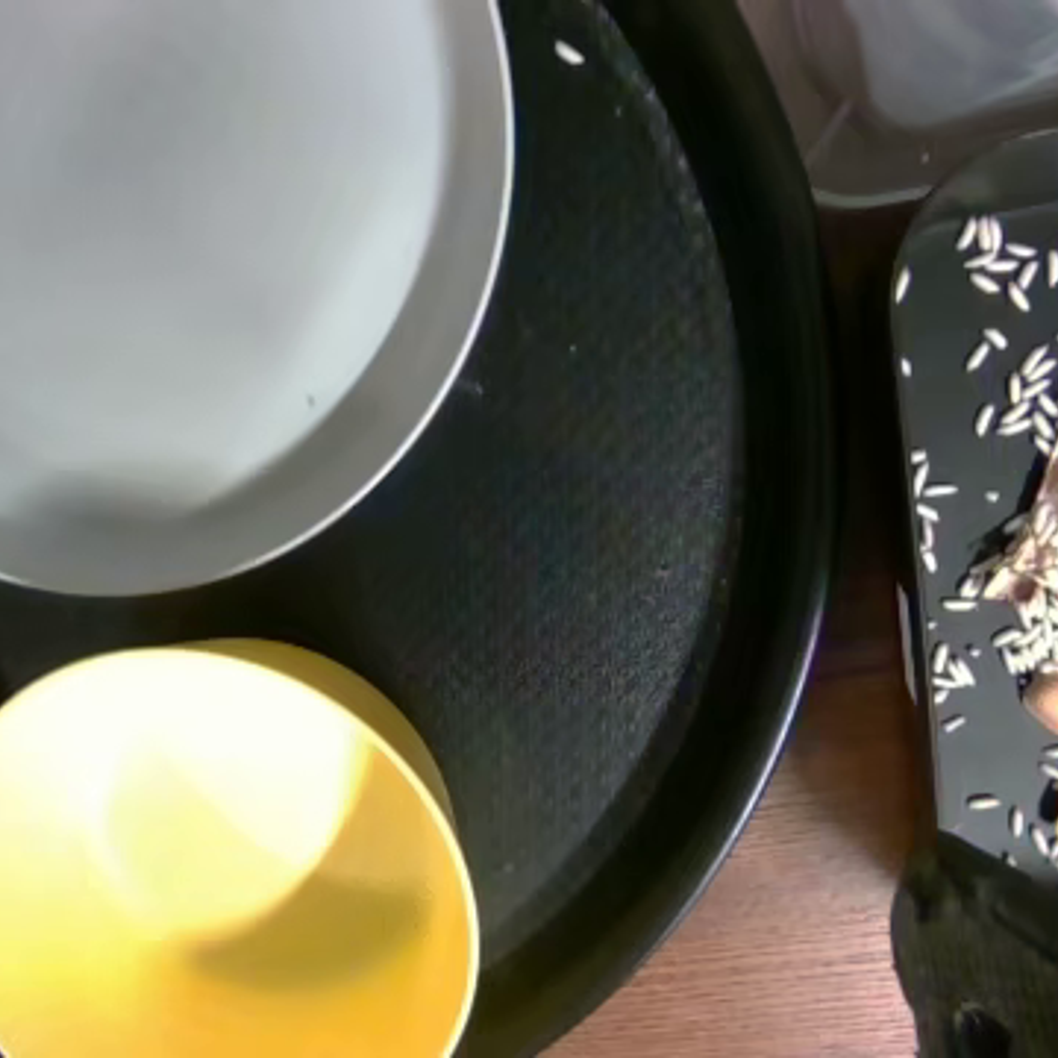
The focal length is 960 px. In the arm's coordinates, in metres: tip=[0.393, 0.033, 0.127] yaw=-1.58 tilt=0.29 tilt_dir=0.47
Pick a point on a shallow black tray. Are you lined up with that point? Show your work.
Shallow black tray: at (565, 586)
Spot straight below the gripper: (515, 583)
Gap right in the picture ≈ 0.011 m
Gap up in the picture ≈ 0.000 m
Picture right, in the arm's axes = (cos(yaw), sin(yaw)) = (cos(-1.58), sin(-1.58)) = (-0.009, -1.000)
Picture up, in the arm's axes = (-sin(yaw), cos(yaw)) = (1.000, -0.009)
Move = gap right × picture right + gap up × picture up = 0.011 × (-0.009, -1.000) + 0.000 × (1.000, -0.009) = (0.000, -0.011) m
Target = tip + move = (0.393, 0.033) + (0.000, -0.011) = (0.393, 0.022) m
Length of the move = √(0.000² + (-0.011)²) = 0.011 m
Lined up (within 0.02 m)? 0.011 < 0.02, so yes
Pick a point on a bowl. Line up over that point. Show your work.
Bowl: at (198, 803)
Spot straight below the gripper: (515, 583)
Gap right in the picture ≈ -0.078 m
Gap up in the picture ≈ -0.060 m
Picture right, in the arm's axes = (cos(yaw), sin(yaw)) = (cos(-1.58), sin(-1.58)) = (-0.009, -1.000)
Picture up, in the arm's axes = (-sin(yaw), cos(yaw)) = (1.000, -0.009)
Move = gap right × picture right + gap up × picture up = -0.078 × (-0.009, -1.000) + (-0.060) × (1.000, -0.009) = (-0.059, 0.079) m
Target = tip + move = (0.393, 0.033) + (-0.059, 0.079) = (0.334, 0.112) m
Length of the move = √((-0.059)² + 0.079²) = 0.099 m
Lined up already (within 0.02 m)? 0.099 ≥ 0.02, so no
